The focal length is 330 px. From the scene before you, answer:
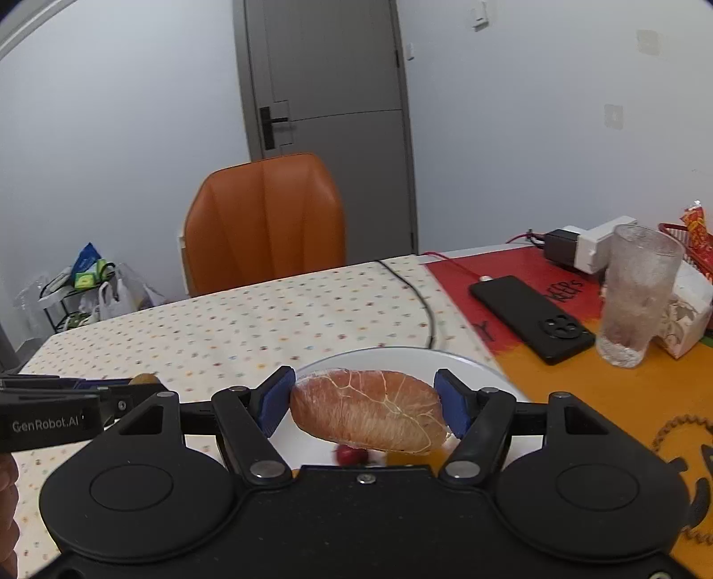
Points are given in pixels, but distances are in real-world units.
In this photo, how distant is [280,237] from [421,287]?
62.8 centimetres

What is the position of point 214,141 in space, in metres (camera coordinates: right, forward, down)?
(-0.818, 1.521, -0.818)

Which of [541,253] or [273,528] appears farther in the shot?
[541,253]

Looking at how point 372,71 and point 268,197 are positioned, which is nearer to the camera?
point 268,197

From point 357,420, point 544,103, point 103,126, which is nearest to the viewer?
point 357,420

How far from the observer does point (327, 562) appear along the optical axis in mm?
35

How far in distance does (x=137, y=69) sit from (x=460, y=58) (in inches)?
65.99

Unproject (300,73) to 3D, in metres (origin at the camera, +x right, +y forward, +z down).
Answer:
(-0.346, 1.450, -1.157)

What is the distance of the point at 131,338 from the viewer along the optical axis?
1.293 feet

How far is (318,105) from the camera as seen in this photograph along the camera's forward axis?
5.102ft

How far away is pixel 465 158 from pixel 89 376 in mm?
1344

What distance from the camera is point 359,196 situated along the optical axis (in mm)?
1839

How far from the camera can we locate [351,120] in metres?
1.628

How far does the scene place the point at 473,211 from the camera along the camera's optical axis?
1266 millimetres

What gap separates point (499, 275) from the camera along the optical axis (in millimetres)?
447

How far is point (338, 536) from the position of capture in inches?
1.60

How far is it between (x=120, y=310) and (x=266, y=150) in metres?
1.165

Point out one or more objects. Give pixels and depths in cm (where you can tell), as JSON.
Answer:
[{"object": "orange chair", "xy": [265, 220], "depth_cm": 94.0}, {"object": "small red fruit", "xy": [350, 454], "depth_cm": 18.2}, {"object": "black phone", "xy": [532, 316], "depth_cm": 33.5}, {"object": "peeled pink pomelo segment", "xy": [367, 409], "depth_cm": 11.2}, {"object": "frosted glass", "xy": [638, 293]}, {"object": "black cable", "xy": [425, 305]}]
